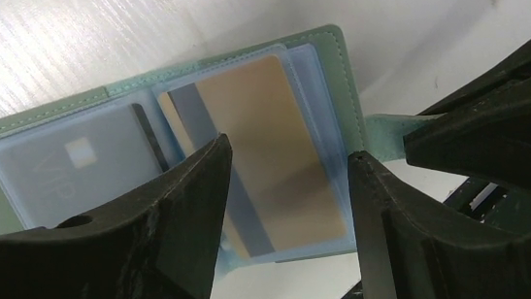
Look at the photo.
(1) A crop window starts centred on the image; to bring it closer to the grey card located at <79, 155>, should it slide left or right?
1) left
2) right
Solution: 1)
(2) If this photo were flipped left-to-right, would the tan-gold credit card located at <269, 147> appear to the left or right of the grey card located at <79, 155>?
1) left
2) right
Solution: 1)
